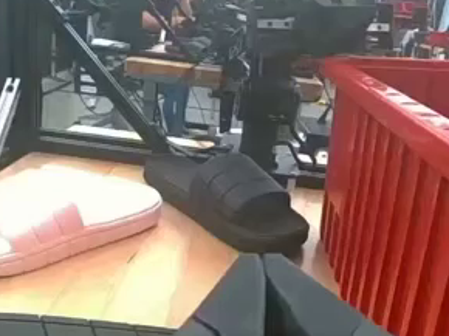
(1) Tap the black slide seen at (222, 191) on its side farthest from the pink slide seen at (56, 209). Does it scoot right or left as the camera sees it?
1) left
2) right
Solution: 1) left
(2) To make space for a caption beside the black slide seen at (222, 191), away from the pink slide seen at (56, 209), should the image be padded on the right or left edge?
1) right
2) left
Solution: 1) right
